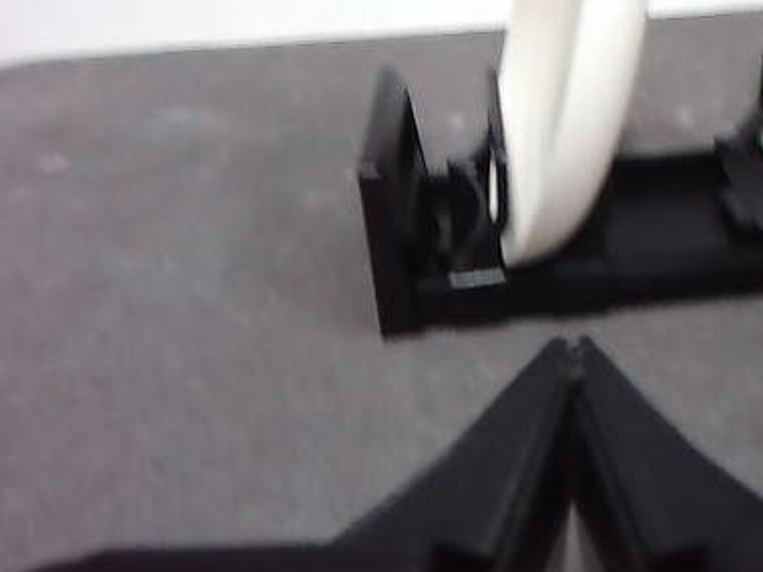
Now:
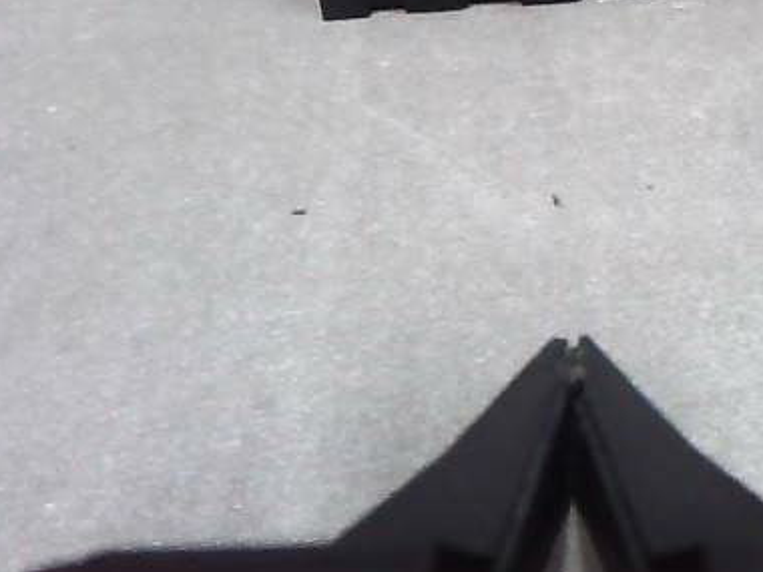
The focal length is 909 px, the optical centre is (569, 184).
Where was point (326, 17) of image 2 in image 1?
[385, 336]
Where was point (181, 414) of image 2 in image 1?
out of view
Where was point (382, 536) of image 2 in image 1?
on the gripper
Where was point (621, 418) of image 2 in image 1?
on the gripper
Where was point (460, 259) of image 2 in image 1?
out of view
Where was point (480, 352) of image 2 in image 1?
out of view
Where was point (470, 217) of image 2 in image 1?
hidden
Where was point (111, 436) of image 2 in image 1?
out of view
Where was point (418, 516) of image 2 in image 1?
on the gripper
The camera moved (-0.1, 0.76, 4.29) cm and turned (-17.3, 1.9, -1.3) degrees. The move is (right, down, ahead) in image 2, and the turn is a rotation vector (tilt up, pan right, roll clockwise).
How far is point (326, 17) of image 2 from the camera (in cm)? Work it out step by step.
Match in image 1: (385, 336)
Lens distortion: small
With the camera's turn undone = (385, 336) rotated by (17.3, -1.9, 1.3) degrees = (354, 55)
Parallax in y = 55 − 17 = 38 px
Pixels from centre = 55 − 184 = -129 px
Depth = (focal length × move down − pixels from centre × move ahead) ÷ parallax = (909 × 0.76 − (-129) × 4.29) ÷ 38 = (690.84 − (-553.41)) ÷ 38 = 1244.25 ÷ 38 = 32.7 cm
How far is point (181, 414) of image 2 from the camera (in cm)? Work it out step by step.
Match in image 1: out of view, so can't triangulate
Depth ≈ 21.1 cm
